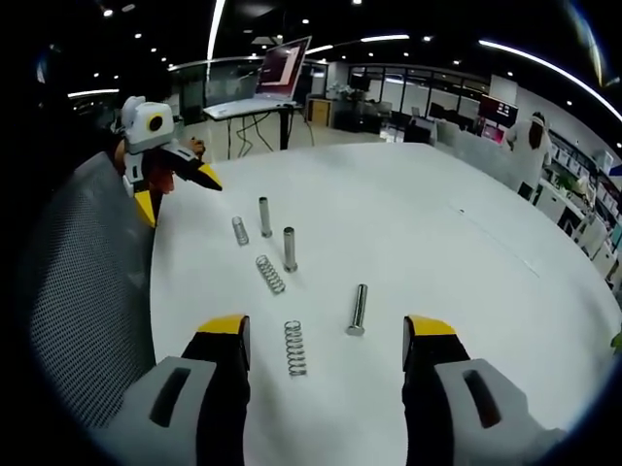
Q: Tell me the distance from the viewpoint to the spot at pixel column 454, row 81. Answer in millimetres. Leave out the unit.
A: 3075
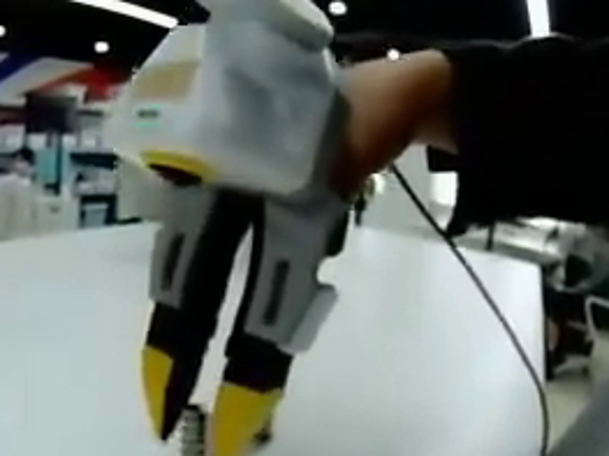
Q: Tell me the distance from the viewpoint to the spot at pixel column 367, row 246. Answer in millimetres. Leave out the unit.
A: 1511
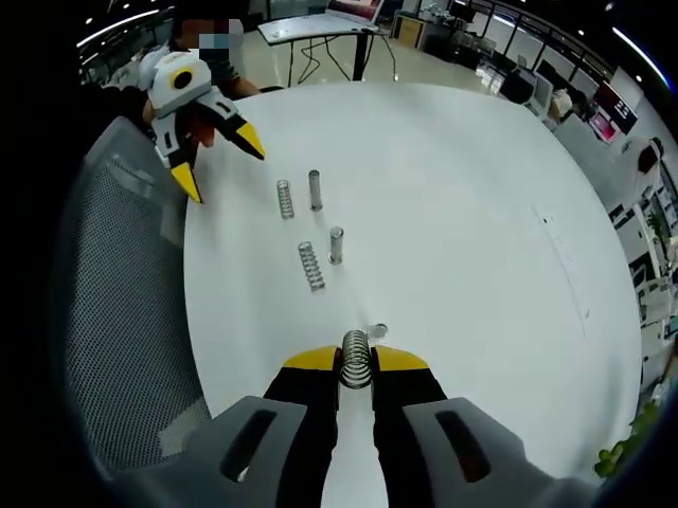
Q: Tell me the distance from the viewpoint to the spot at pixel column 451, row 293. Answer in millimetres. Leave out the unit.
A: 236
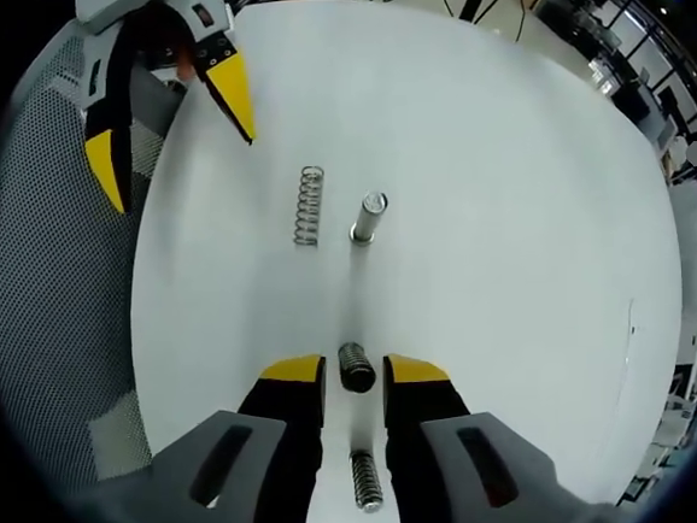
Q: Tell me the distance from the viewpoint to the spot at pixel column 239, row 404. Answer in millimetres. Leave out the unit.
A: 146
